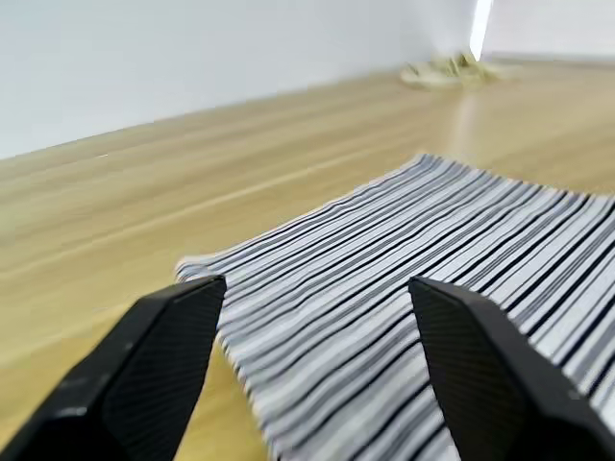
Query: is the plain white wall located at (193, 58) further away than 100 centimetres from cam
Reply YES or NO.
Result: NO
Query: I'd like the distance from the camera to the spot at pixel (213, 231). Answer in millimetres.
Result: 269 millimetres
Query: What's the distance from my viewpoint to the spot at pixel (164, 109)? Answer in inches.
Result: 22.1 inches
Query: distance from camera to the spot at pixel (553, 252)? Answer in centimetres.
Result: 19.9 centimetres
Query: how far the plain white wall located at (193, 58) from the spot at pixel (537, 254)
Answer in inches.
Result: 24.2 inches
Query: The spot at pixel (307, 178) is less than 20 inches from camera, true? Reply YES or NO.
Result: YES
